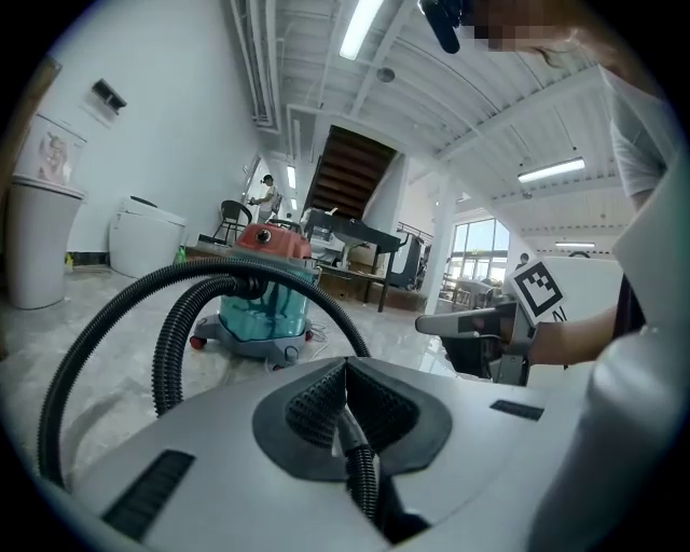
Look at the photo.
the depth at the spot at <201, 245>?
1685 mm

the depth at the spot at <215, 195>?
1852 mm

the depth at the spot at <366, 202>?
3681 mm

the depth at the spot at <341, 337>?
834 mm

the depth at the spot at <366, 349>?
391 mm

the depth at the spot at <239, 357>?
439 mm

